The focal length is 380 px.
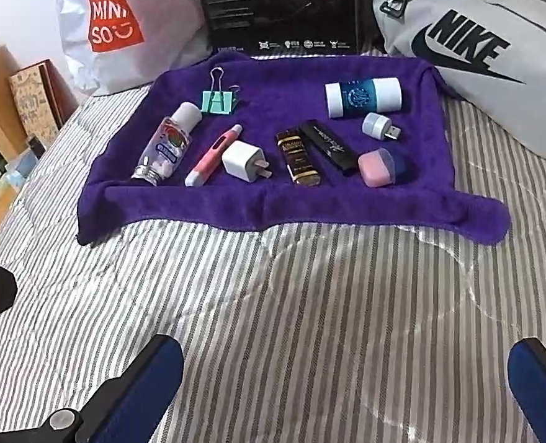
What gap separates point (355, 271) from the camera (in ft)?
0.920

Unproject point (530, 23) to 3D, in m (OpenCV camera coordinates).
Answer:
(0.220, -0.184, 0.251)

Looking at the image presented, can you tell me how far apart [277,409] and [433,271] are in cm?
15.1

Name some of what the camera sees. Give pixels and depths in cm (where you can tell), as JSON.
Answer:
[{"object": "clear bottle", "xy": [167, 146]}, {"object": "green binder clip", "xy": [218, 99], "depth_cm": 42.3}, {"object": "pink puff", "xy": [378, 168], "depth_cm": 30.7}, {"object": "pink pen-like stick", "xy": [213, 156], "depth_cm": 36.4}, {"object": "blue-and-white jar", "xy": [363, 96], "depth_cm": 35.6}, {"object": "purple towel", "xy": [275, 204], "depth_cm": 29.5}]

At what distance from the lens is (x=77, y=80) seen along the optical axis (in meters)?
0.531

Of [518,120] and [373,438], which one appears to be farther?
[518,120]

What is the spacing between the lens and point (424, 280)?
26.2 cm

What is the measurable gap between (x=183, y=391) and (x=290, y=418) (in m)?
0.080

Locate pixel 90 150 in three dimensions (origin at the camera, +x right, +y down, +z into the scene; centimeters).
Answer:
(-24.5, -9.2, 46.1)

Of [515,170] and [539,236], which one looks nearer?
[539,236]

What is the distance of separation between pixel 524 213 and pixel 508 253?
1.85 inches

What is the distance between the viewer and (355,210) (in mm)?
289

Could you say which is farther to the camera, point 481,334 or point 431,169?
point 431,169

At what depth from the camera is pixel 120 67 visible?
0.484 metres

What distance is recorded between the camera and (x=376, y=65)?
0.390 meters

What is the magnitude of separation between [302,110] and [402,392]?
30.2 centimetres

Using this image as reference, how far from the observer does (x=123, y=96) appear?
1.729ft

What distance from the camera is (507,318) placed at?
0.227 meters
